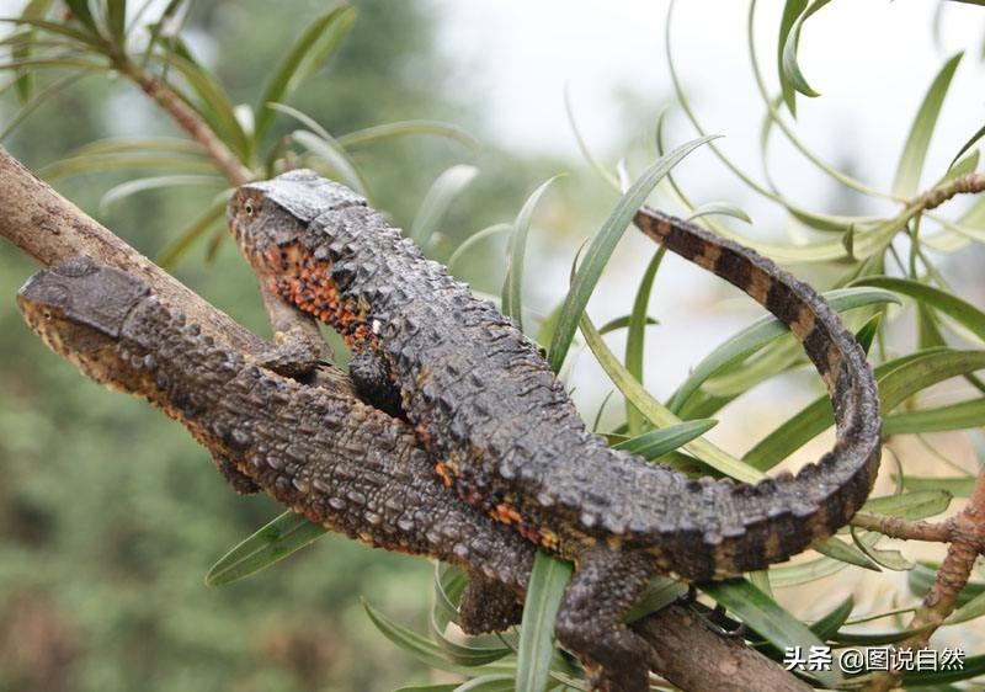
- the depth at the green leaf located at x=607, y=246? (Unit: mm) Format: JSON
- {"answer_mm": 434}
